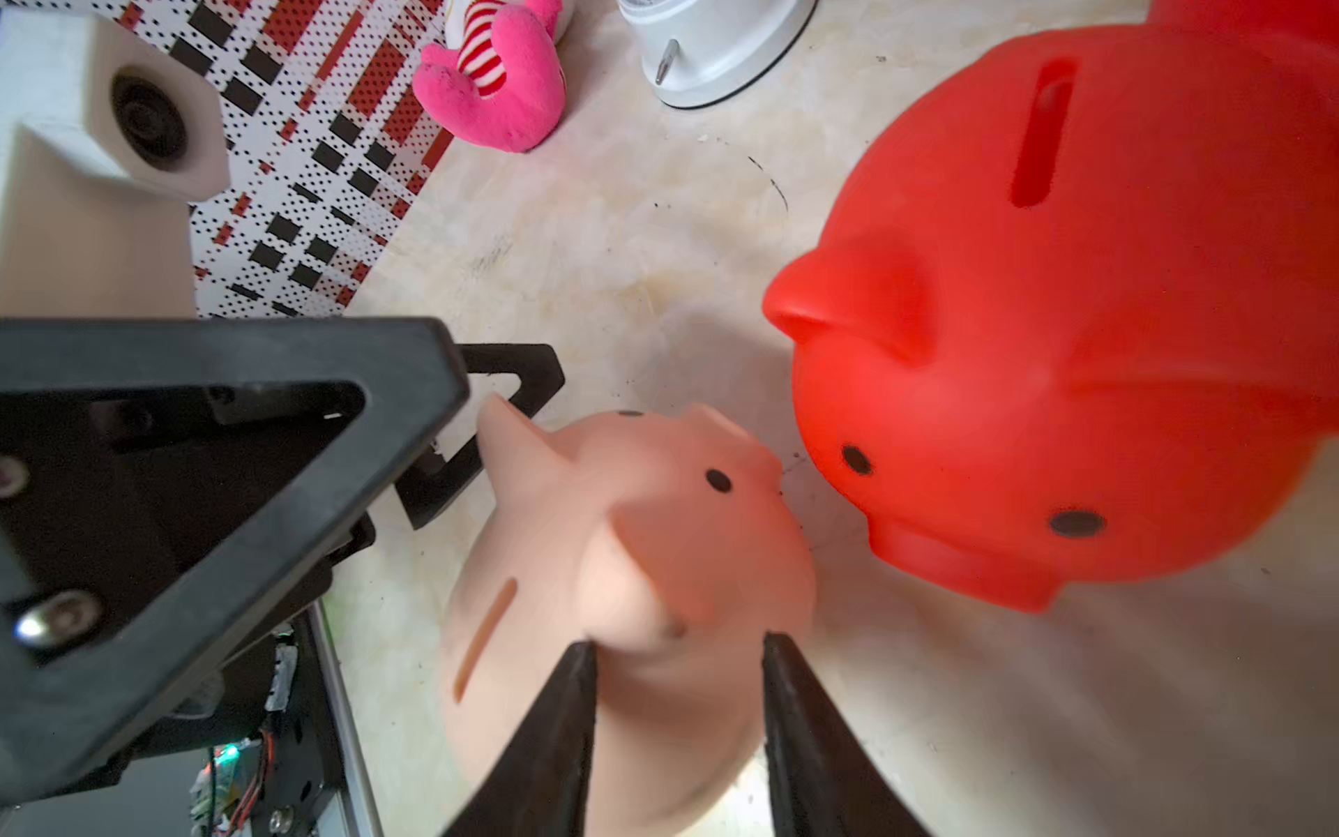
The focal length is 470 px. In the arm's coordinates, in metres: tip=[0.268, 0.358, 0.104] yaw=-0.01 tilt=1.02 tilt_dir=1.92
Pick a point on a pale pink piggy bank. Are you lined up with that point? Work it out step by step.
Pale pink piggy bank: pixel (625, 585)
Where the gripper would land if lowered vertically: (676, 678)
Gap right in the image ≈ -0.002 m
Gap up in the image ≈ 0.015 m
Image right, in the arm's axes = (cos(yaw), sin(yaw)) = (cos(-0.01), sin(-0.01)) = (1.000, -0.010)
Image up, in the arm's axes = (-sin(yaw), cos(yaw)) = (0.010, 1.000)
Move = gap right × image right + gap up × image up = -0.002 × (1.000, -0.010) + 0.015 × (0.010, 1.000) = (-0.002, 0.015) m
New position = tip + move = (0.268, 0.358) + (-0.002, 0.015) = (0.266, 0.373) m
Distance to move = √((-0.002)² + 0.015²) = 0.015 m
Lined up (within 0.02 m)? 0.015 < 0.02, so yes
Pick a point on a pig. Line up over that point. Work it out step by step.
Pig: pixel (1057, 309)
Where the gripper would land if lowered vertically: (676, 678)
Gap right in the image ≈ 0.076 m
Gap up in the image ≈ 0.052 m
Image right, in the arm's axes = (cos(yaw), sin(yaw)) = (cos(-0.01), sin(-0.01)) = (1.000, -0.010)
Image up, in the arm's axes = (-sin(yaw), cos(yaw)) = (0.010, 1.000)
Move = gap right × image right + gap up × image up = 0.076 × (1.000, -0.010) + 0.052 × (0.010, 1.000) = (0.077, 0.051) m
New position = tip + move = (0.268, 0.358) + (0.077, 0.051) = (0.345, 0.409) m
Distance to move = √(0.077² + 0.051²) = 0.092 m
Lined up before moving (within 0.02 m)? 0.092 ≥ 0.02, so no
